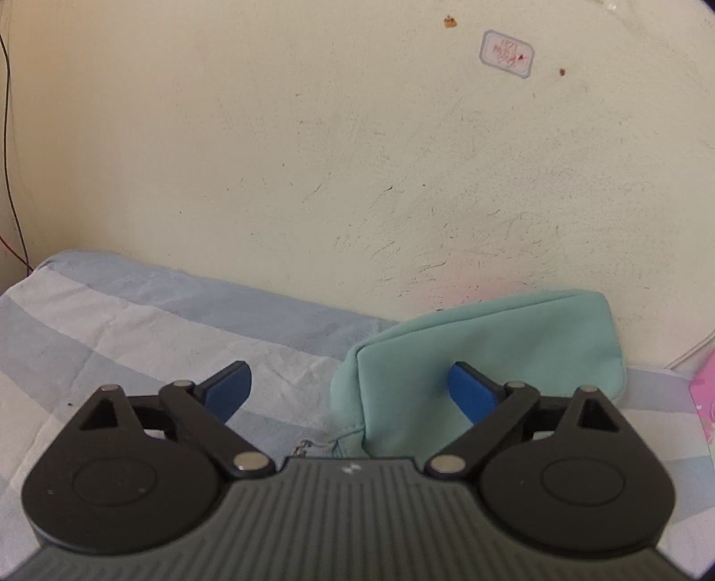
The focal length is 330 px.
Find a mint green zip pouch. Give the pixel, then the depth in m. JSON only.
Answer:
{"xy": [483, 353], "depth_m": 0.160}

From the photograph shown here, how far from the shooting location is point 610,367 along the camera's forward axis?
18.5cm

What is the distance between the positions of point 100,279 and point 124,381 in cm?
13.6

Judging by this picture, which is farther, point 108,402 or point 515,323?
point 515,323

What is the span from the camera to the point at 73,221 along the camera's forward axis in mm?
270

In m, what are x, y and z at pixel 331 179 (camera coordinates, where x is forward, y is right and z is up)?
(0.216, -0.012, 0.073)

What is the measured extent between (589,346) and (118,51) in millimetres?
426

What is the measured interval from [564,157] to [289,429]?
242mm

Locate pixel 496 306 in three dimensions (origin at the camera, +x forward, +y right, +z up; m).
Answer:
(0.171, 0.081, -0.010)

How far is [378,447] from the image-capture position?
130 mm

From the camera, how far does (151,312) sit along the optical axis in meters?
0.229

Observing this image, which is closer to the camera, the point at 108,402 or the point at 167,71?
the point at 108,402

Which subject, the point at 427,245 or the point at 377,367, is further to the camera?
the point at 427,245

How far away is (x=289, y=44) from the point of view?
0.547 ft

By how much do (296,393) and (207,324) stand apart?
90mm

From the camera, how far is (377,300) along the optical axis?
0.867 feet

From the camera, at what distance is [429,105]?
0.586 ft

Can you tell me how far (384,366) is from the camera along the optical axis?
140 mm
